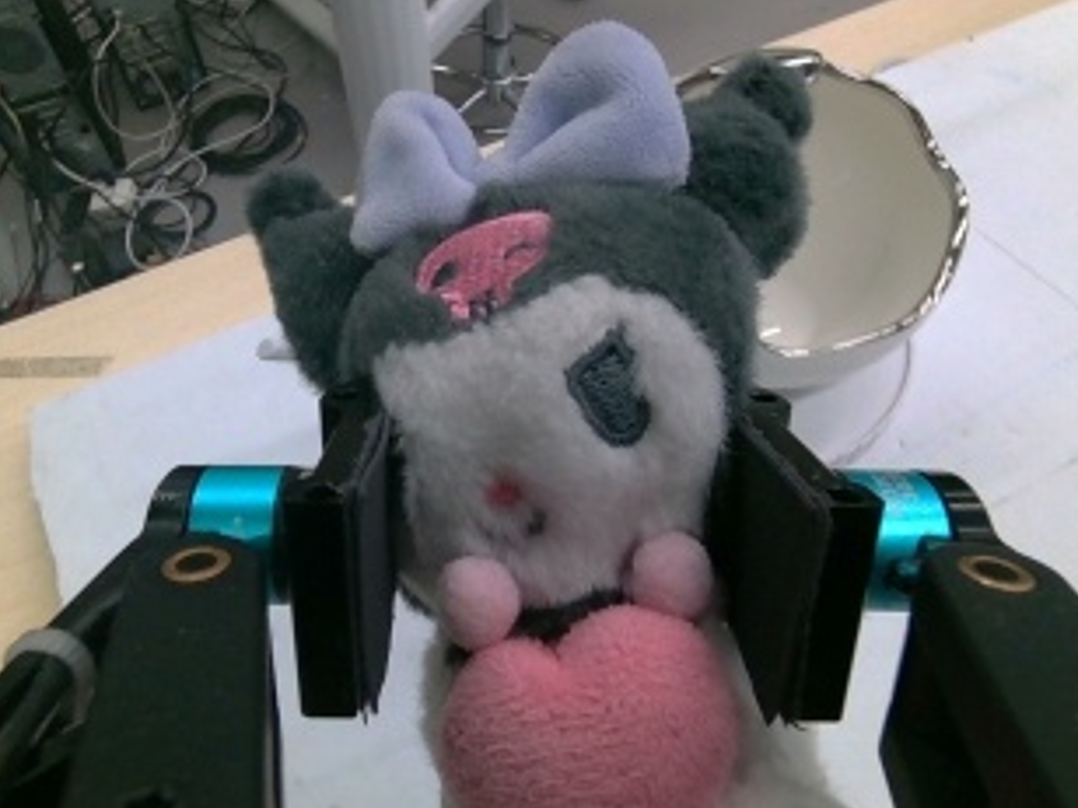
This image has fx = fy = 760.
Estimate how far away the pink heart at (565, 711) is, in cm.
7.7
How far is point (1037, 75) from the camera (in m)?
0.459
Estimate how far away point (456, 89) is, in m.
1.439
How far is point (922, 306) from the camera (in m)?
0.277
